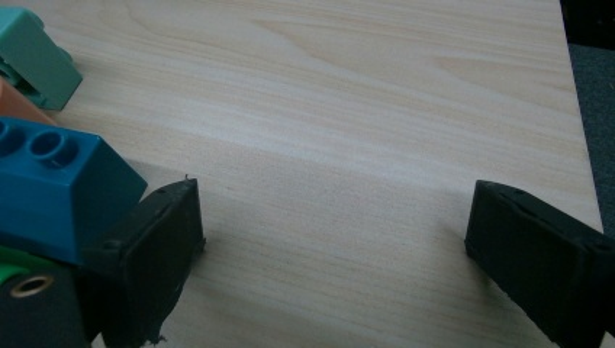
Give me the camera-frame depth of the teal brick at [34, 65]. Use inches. 4.5 inches
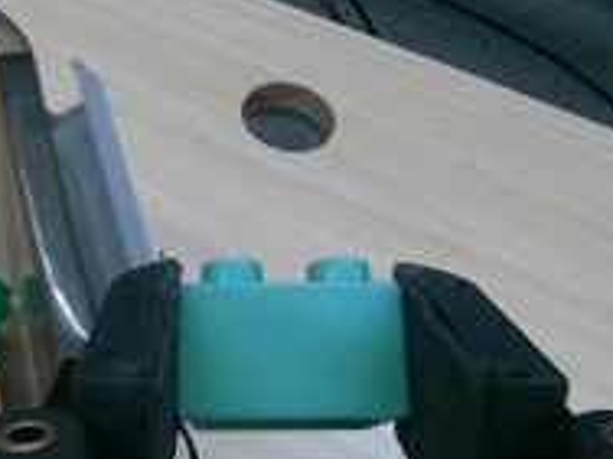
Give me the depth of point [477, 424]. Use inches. 3.0 inches
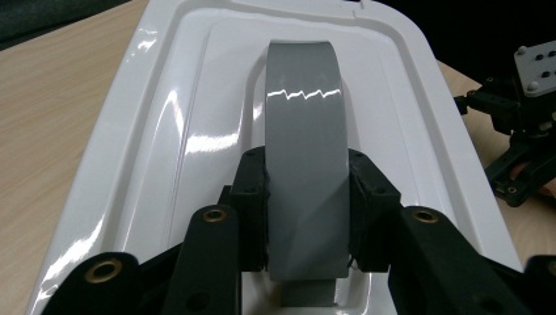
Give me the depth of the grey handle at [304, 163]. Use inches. 3.5 inches
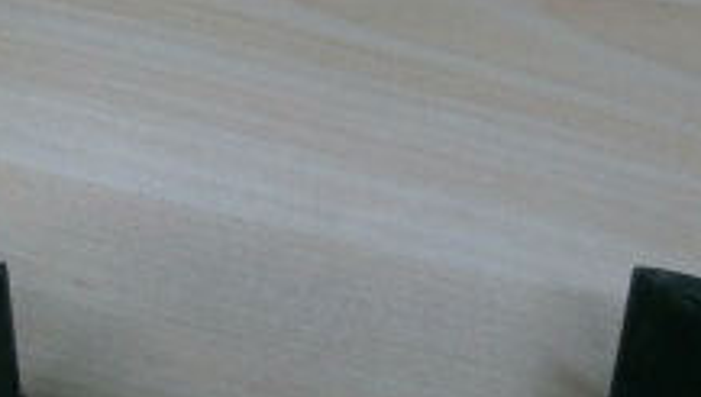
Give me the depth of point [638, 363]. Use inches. 3.4 inches
